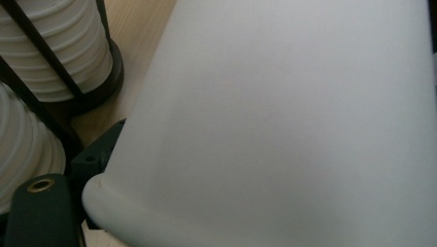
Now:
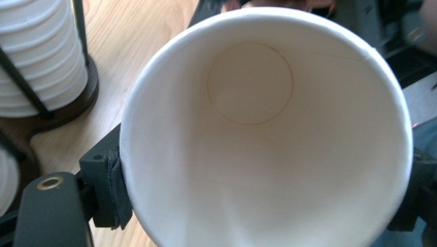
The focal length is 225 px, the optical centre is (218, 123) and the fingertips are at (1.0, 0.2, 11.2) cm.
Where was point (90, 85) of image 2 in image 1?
[115, 69]
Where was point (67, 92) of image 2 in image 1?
[96, 75]
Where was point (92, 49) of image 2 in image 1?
[113, 34]
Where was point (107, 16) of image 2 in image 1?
[123, 1]
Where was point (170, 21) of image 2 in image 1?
out of view
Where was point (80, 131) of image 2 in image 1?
[112, 111]
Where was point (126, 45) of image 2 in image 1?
[144, 28]
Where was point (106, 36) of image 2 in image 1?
[125, 20]
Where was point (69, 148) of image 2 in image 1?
[104, 128]
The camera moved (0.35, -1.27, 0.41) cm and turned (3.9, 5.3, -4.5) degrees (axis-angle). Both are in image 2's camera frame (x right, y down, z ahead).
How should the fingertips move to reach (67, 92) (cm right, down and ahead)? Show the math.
In image 1: (96, 75)
Lens distortion: small
Without the rotation = (96, 75) rotated by (-3.9, -5.3, 4.5) degrees = (73, 78)
Disparity in y = 78 - 92 = -14 px
Pixels from centre = 78 - 123 = -45 px
Depth = (focal length * move down - pixels from centre * move ahead) / disparity = (225 * (-1.27) - (-45) * 0.41) / (-14) = (-285.75 - (-18.45)) / (-14) = -267.3 / (-14) = 19.1 cm
Right of the camera ~ -13.0 cm
Down from the camera ~ -2.7 cm
From the fingertips = (right, down, depth) - fingertips = (-13.0, -2.7, 19.1) - (1.0, 0.2, 11.2) = (-14.0, -2.9, 7.9) cm
Is that point where the fingertips would close? no
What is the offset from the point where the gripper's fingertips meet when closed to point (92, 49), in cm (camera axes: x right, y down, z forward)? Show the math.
In image 1: (113, 34)
Lens distortion: small
Without the rotation = (113, 34) rotated by (-3.9, -5.3, 4.5) degrees = (97, 39)
Disparity in y = 39 - 49 = -10 px
Pixels from centre = 39 - 123 = -84 px
Depth = (focal length * move down - pixels from centre * move ahead) / disparity = (225 * (-1.27) - (-84) * 0.41) / (-10) = (-285.75 - (-34.44)) / (-10) = -251.31 / (-10) = 25.1 cm
Right of the camera ~ -14.2 cm
Down from the camera ~ -8.4 cm
From the fingertips = (right, down, depth) - fingertips = (-14.2, -8.4, 25.1) - (1.0, 0.2, 11.2) = (-15.2, -8.6, 13.9) cm
Is that point where the fingertips would close? no
